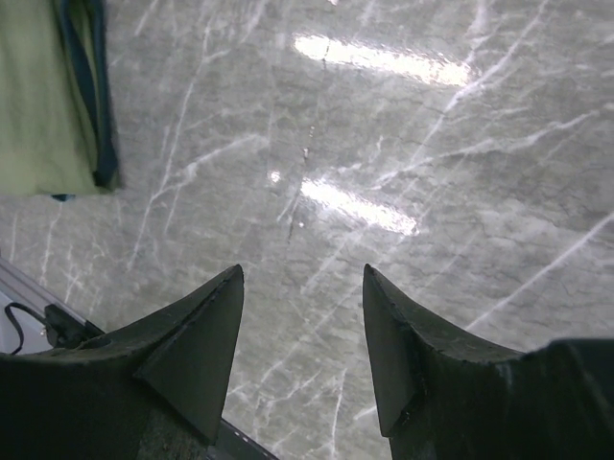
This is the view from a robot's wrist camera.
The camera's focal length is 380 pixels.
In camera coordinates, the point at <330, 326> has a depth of 0.31 m.
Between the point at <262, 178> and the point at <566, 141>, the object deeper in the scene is the point at <262, 178>.
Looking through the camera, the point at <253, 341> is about 0.36 m away.
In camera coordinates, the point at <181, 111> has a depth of 0.33 m.
